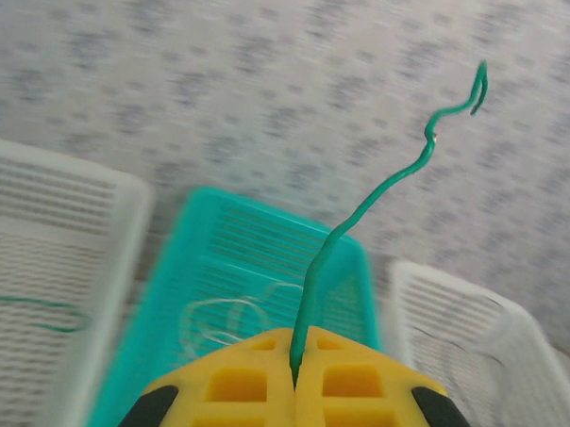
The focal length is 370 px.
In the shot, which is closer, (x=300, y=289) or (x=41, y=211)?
(x=41, y=211)

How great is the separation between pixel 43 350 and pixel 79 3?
1.167 ft

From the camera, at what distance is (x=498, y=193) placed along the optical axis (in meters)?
0.539

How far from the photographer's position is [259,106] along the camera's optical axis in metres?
0.448

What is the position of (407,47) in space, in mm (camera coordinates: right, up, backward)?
(136, 185, -407)

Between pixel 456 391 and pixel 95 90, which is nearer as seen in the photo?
pixel 95 90

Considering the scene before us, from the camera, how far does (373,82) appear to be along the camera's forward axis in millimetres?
431

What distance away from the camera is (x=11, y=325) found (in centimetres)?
38.1

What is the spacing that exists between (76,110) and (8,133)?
0.330ft

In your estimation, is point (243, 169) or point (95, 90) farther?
point (243, 169)

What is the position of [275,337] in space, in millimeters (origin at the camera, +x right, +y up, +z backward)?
(-2, -28, -84)

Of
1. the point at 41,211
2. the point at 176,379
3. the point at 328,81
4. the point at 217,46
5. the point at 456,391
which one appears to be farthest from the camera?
the point at 456,391

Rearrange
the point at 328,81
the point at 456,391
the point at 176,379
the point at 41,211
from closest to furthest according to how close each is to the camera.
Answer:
the point at 176,379
the point at 328,81
the point at 41,211
the point at 456,391

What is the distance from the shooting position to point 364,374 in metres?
0.071

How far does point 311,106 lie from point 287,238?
0.635 feet

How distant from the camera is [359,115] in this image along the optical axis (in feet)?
1.500

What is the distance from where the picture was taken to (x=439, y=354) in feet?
1.900

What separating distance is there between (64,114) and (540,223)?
70.0 centimetres

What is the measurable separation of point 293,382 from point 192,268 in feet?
1.557

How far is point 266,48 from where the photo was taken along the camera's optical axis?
405mm

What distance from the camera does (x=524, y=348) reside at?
558mm

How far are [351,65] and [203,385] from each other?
41.5 centimetres

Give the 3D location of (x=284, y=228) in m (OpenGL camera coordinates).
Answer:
(-0.001, -0.022, -0.534)
